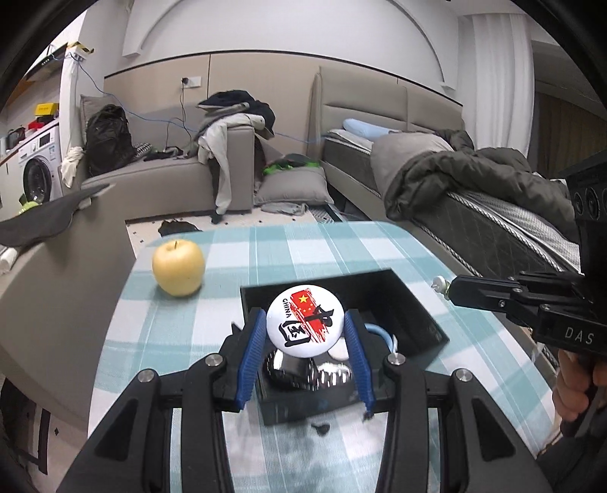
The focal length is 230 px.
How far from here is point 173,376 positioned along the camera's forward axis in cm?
6.9

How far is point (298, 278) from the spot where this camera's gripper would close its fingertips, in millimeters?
222

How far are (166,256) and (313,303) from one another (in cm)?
22.0

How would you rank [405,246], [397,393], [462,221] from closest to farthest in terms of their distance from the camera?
1. [397,393]
2. [405,246]
3. [462,221]

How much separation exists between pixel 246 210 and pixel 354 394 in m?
1.33

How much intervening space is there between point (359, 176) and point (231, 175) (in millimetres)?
706

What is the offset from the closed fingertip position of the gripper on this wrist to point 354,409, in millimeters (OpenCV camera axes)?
(51, 111, 58)

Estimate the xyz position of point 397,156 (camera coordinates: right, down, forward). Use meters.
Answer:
(0.375, -0.407, 0.814)

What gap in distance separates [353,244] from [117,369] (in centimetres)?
44.0

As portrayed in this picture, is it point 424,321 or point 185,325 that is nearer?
point 424,321

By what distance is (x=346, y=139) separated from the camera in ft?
4.38

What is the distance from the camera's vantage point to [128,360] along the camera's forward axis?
19.5 centimetres

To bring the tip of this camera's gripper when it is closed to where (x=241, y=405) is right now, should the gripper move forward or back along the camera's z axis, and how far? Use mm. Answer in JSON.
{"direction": "back", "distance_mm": 65}

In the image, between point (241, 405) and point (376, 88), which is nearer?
point (241, 405)

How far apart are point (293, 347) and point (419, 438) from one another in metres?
0.08

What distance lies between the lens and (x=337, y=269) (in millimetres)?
380

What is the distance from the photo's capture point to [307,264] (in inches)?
15.12

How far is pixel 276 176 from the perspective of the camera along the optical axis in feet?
4.83

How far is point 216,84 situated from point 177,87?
0.32 metres

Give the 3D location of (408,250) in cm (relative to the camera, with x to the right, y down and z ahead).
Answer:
(21.8, -1.7, 45.1)

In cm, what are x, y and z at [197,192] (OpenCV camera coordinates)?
(-58.7, -37.1, 116.8)

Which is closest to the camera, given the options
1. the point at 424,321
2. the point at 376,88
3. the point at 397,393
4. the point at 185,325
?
the point at 397,393

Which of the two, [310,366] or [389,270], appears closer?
[310,366]

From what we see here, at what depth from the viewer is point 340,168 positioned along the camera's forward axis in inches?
57.52

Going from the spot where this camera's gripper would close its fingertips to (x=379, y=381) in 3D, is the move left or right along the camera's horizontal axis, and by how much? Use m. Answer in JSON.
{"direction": "right", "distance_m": 0.027}

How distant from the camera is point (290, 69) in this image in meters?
1.42

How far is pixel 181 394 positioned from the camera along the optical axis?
6.1 centimetres
